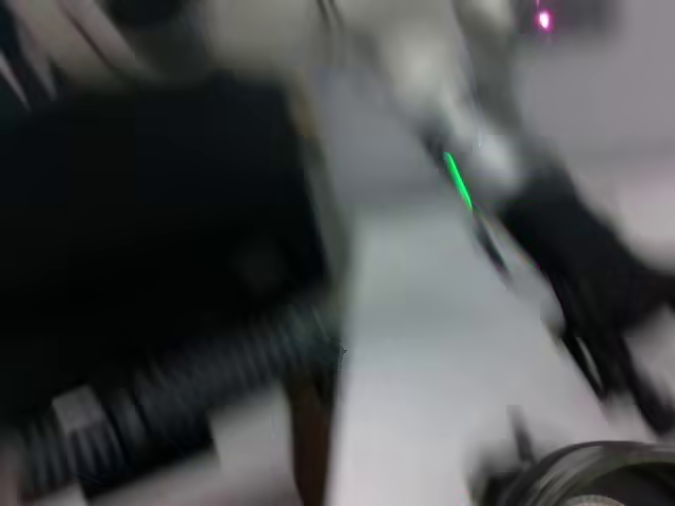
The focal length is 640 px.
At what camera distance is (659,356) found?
1.566 ft

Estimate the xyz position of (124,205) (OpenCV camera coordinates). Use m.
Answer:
(-0.215, -0.050, 0.631)

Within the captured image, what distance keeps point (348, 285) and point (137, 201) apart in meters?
0.225

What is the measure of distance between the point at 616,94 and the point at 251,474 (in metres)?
0.540

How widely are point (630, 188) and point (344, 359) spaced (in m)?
0.318

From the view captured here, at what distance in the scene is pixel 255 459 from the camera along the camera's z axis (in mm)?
608

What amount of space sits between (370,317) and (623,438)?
0.222 metres

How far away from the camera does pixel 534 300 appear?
1.771 ft

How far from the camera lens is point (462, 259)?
1.947 ft

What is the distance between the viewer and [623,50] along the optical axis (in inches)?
25.74

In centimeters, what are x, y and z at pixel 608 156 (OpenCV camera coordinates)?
(26.6, -10.0, 64.9)

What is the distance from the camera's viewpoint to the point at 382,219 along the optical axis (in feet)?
2.166

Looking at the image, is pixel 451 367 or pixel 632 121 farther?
pixel 632 121

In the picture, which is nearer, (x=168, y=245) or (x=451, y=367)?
(x=451, y=367)

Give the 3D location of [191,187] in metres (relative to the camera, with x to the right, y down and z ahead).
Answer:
(-0.156, -0.070, 0.656)

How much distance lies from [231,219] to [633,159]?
41.1cm

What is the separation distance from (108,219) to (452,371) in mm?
361

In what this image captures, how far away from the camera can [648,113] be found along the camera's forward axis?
68.8 centimetres

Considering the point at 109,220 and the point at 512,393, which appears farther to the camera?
the point at 109,220

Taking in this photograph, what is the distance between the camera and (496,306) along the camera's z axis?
1.789 ft

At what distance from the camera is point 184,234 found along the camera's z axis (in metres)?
0.655
